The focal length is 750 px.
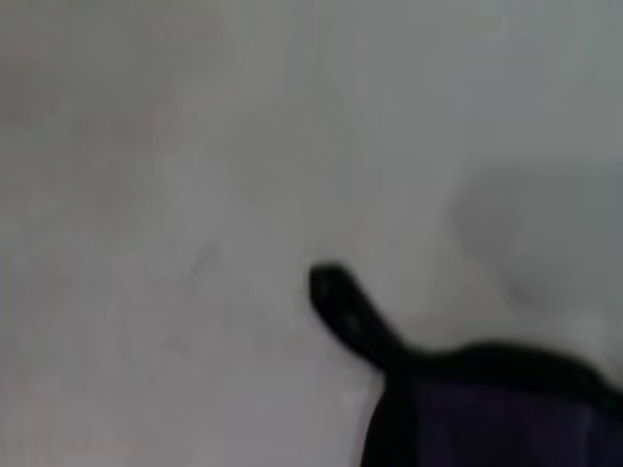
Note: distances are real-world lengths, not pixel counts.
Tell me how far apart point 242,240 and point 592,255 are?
122mm

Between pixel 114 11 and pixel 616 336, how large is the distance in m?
0.21

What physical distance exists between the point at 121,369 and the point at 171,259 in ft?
0.13

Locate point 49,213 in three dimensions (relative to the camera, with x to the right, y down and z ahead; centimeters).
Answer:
(-9.2, -0.7, 26.5)

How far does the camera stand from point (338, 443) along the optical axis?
0.25 metres

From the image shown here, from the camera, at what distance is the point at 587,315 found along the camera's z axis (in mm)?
258

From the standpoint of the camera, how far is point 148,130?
272 mm

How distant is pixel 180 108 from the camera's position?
0.898 ft

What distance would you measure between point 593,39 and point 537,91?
0.03 metres

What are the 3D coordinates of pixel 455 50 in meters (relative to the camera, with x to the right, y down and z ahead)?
(0.053, -0.067, 0.279)

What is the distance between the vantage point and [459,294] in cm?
25.8

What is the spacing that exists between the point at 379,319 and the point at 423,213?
0.04 m

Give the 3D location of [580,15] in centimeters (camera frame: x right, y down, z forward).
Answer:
(10.0, -8.1, 28.4)

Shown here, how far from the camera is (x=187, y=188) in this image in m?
0.27

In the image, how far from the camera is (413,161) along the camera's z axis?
0.27 meters

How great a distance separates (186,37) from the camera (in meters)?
0.28

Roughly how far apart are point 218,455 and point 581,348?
0.13 metres

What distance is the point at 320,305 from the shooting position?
257 millimetres
